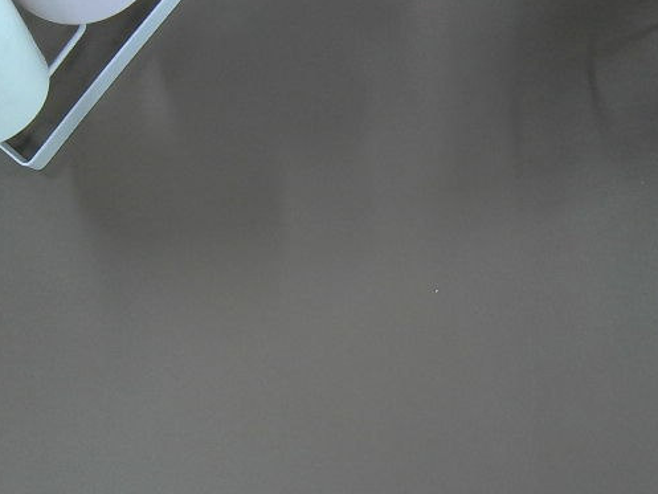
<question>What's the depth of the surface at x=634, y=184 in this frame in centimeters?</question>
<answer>It's 34.9cm away.</answer>
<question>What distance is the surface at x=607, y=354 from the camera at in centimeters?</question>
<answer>Approximately 34.3cm.</answer>
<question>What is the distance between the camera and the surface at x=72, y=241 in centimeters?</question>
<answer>That's 36.0cm.</answer>
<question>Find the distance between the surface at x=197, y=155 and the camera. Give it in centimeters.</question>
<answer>Close to 36.0cm.</answer>
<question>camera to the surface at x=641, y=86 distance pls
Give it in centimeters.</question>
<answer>Maybe 35.2cm.</answer>
